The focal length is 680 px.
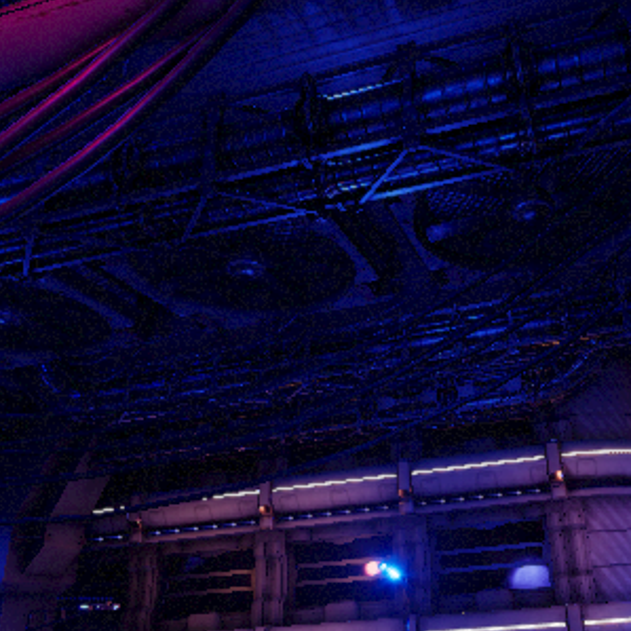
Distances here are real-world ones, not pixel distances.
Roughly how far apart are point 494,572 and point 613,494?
4.44m

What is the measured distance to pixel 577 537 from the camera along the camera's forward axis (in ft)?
63.4

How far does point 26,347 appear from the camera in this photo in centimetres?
1932

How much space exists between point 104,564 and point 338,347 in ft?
49.8

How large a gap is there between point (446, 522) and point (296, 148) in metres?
16.4

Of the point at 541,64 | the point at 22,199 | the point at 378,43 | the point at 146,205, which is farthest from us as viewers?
the point at 378,43

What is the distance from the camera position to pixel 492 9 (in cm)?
950

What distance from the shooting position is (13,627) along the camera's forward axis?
22860 millimetres

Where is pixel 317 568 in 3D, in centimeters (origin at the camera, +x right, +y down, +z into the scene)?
(29, 853, 2310)

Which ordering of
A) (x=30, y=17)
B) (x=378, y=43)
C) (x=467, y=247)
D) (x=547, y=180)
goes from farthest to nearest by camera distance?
(x=467, y=247) → (x=547, y=180) → (x=378, y=43) → (x=30, y=17)

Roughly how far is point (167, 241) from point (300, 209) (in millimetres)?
2031

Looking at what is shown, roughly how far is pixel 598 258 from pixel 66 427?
17.9 m

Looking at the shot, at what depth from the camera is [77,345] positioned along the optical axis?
753 inches

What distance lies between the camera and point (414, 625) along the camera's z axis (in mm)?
19680

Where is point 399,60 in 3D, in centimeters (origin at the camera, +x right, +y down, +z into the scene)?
(103, -296, 777)

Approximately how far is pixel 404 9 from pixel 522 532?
54.3 ft

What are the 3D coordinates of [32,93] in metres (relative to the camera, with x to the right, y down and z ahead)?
(-1.75, -1.43, 4.77)

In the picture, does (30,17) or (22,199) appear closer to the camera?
(22,199)

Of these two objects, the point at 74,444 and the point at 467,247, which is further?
the point at 74,444

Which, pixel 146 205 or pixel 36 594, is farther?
pixel 36 594

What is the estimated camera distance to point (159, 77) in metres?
4.65

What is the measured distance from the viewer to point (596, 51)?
270 inches

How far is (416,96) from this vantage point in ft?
25.1
